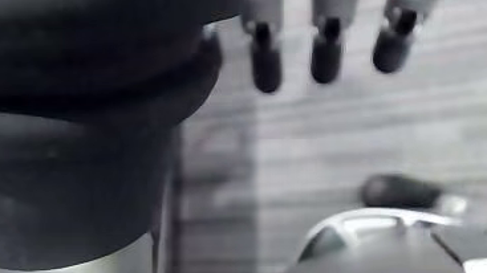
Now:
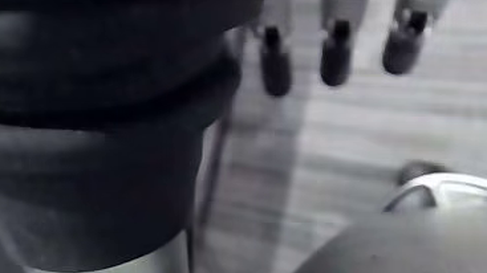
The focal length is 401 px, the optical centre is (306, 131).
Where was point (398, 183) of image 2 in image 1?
[363, 201]
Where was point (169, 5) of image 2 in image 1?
on the gripper
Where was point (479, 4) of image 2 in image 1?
hidden
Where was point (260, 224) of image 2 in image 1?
out of view
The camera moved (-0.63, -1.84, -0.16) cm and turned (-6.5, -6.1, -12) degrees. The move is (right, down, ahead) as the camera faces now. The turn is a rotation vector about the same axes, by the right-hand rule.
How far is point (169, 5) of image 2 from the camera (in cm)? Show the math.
Same point in image 1: it moves with the camera, so can't triangulate
Depth by eye ≈ 5.3 cm
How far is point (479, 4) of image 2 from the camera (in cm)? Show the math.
Same point in image 1: hidden, so can't triangulate
Depth by eye ≈ 56.8 cm
